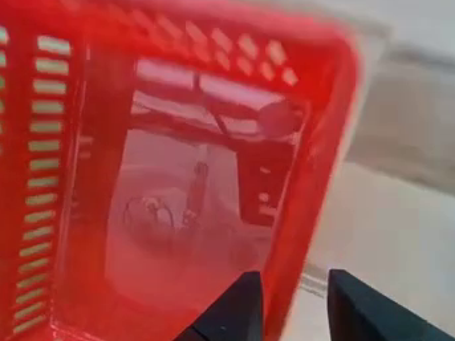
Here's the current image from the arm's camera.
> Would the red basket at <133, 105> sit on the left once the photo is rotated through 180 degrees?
no
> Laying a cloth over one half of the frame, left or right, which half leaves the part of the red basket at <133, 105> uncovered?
right
